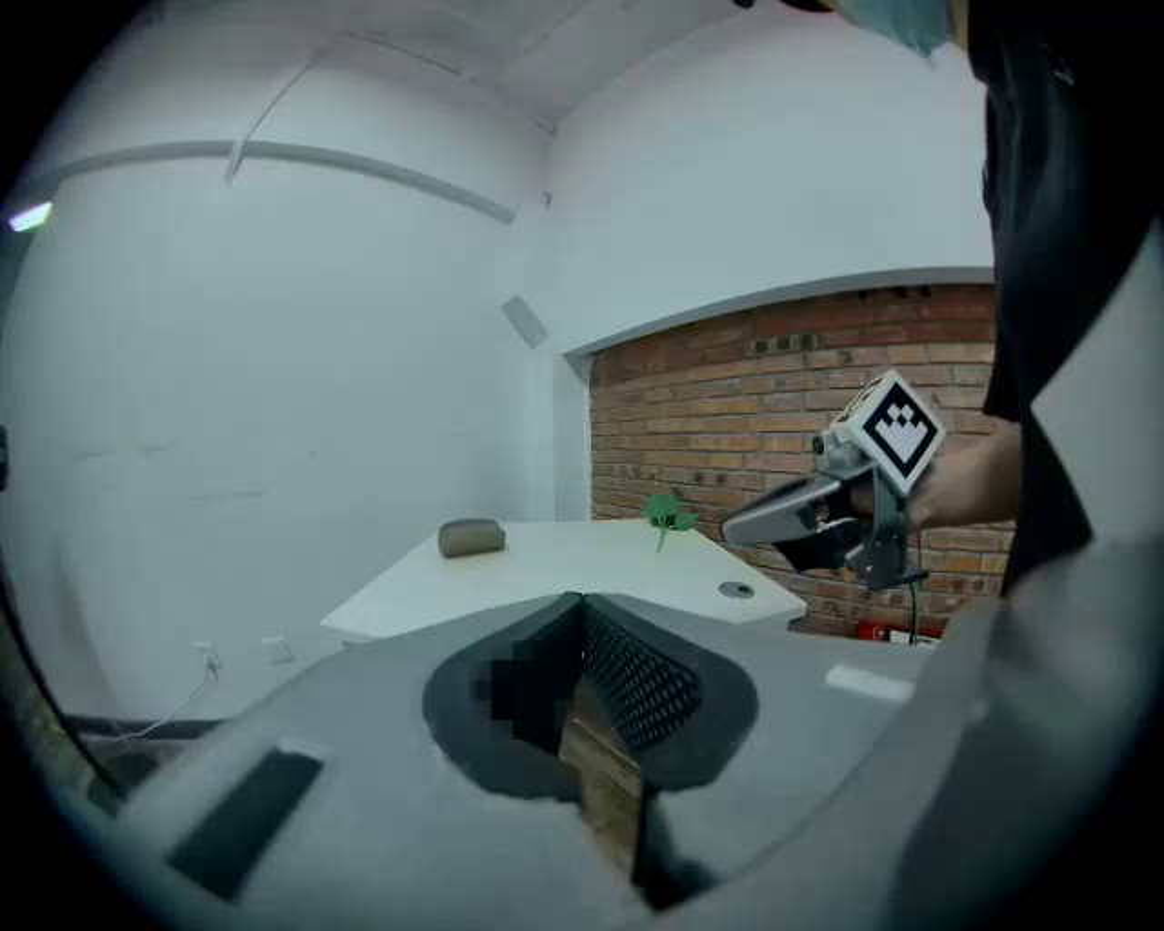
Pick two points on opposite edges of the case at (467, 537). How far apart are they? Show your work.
Actual span ≈ 15.8 cm
Endpoints: (439, 541), (504, 532)
Span in pixels = √((504 − 439)² + (541 − 532)²) = 66 px
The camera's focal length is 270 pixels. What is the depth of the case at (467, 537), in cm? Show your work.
Distance from the camera = focal length × actual span / span in pixels = 270 × 15.8 / 66 = 64.6 cm
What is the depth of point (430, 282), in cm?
87.6
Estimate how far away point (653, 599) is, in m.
0.44
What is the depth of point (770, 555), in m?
0.70
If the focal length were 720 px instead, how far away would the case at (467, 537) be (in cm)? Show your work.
Distance from the camera = focal length × actual span / span in pixels = 720 × 15.8 / 66 = 172.4 cm
